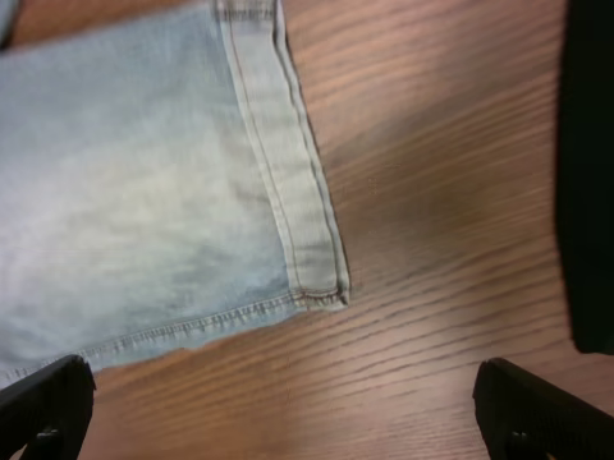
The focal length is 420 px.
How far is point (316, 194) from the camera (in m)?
0.259
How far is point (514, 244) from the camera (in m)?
0.240
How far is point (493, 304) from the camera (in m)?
0.252
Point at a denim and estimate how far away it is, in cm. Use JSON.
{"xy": [109, 230], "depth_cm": 30.4}
